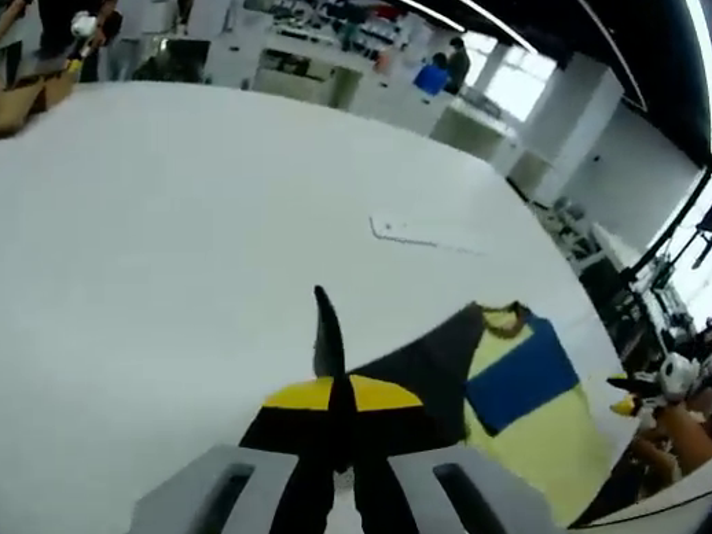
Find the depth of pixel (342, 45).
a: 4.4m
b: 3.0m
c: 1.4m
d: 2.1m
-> a
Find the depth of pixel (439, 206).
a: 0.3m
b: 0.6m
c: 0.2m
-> b
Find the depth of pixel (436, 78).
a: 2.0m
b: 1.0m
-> a
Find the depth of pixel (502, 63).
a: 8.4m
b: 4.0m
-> b
